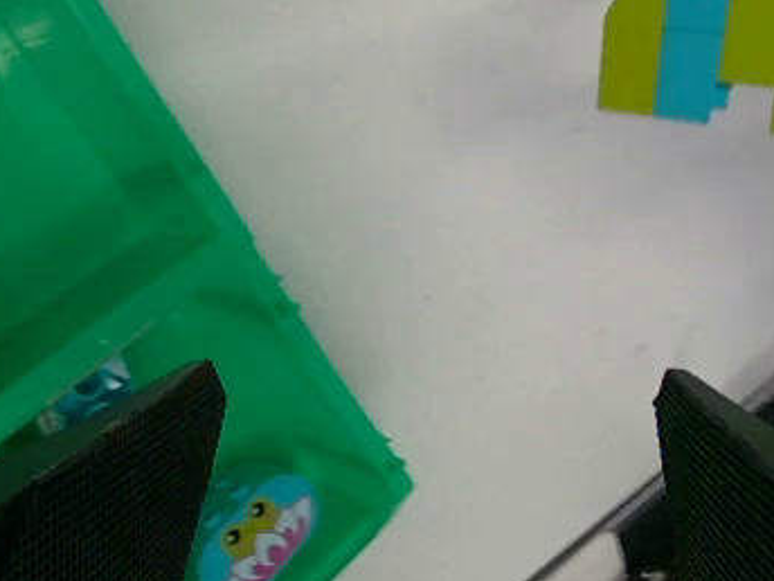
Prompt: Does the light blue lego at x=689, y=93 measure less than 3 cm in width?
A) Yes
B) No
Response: A

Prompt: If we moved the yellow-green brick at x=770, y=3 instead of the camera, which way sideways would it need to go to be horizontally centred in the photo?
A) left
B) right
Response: A

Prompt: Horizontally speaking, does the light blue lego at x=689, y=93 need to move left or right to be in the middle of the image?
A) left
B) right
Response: A

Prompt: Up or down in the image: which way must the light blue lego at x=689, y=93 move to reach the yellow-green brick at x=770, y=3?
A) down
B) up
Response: B

